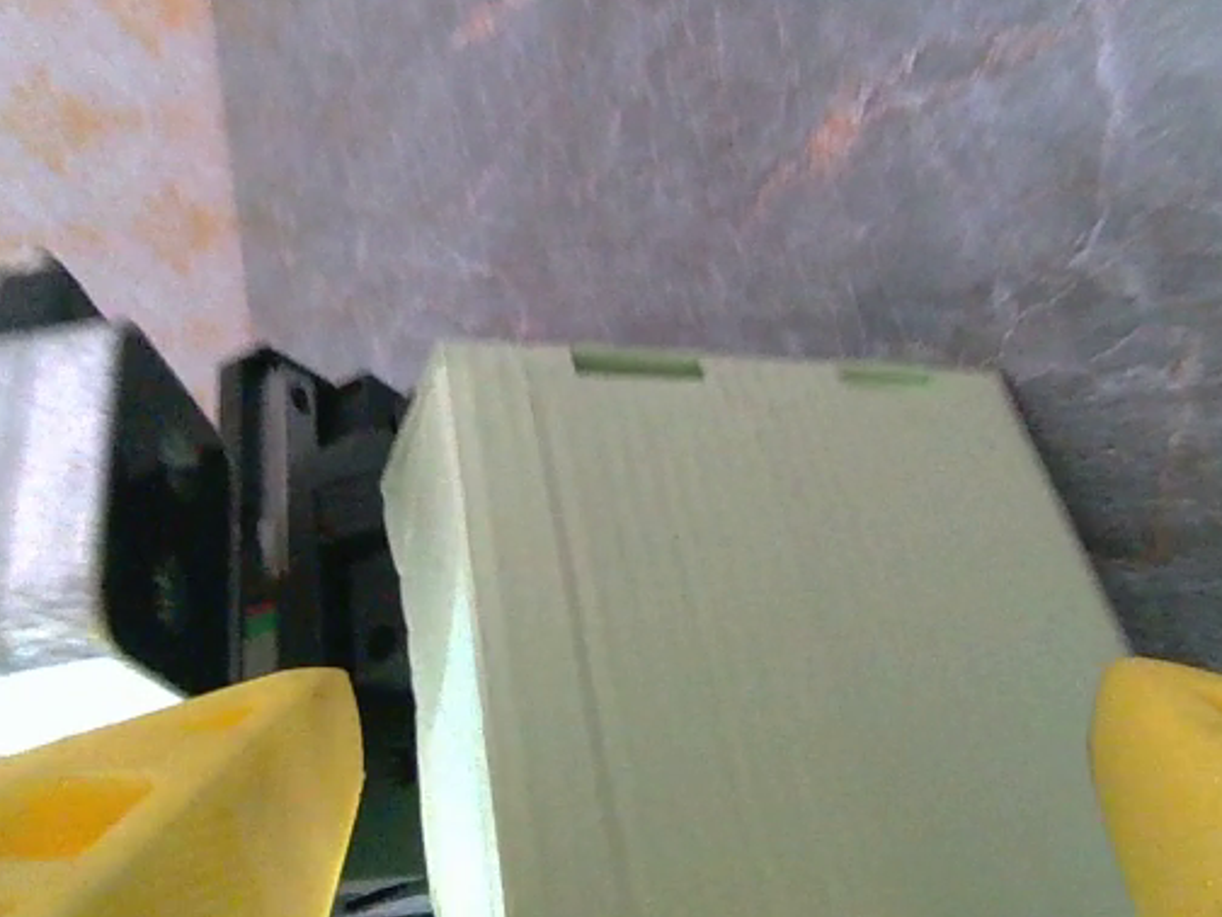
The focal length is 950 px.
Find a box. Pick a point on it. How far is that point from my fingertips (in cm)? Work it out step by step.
Where the fingertips would meet: at (721, 705), depth ≈ 9.3 cm
Box: at (764, 636), depth ≈ 11.5 cm
Ahead = object depth − fingertip depth = 11.5 − 9.3 = 2.2 cm
Right of the fingertips ≈ 0.5 cm
Down from the fingertips ≈ 0.0 cm
Distance = √(ahead² + right² + down²) = √(2.2² + 0.5² + 0.0²) = 2.3 cm
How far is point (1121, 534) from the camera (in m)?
0.161
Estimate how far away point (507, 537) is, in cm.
10.8
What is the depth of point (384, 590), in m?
0.155
